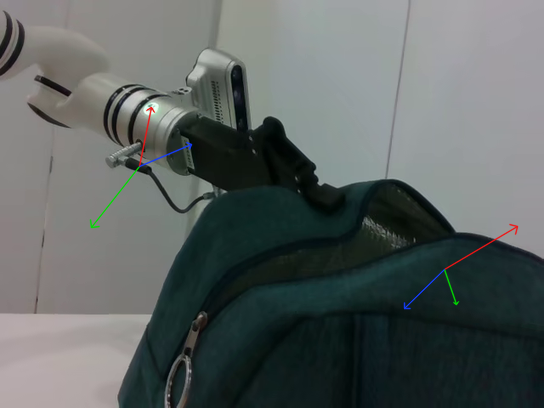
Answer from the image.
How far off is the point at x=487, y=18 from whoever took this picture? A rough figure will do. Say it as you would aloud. fifty-six centimetres
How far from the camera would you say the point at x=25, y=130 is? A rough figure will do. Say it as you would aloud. one hundred twenty-nine centimetres
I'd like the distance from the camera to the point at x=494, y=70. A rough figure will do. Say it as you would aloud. fifty-five centimetres
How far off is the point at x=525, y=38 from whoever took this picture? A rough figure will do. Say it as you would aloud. fifty-two centimetres
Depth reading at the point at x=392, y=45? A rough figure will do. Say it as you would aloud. seventy centimetres
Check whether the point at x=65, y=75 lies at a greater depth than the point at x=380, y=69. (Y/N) N
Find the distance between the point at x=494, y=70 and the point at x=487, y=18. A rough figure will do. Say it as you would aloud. six centimetres
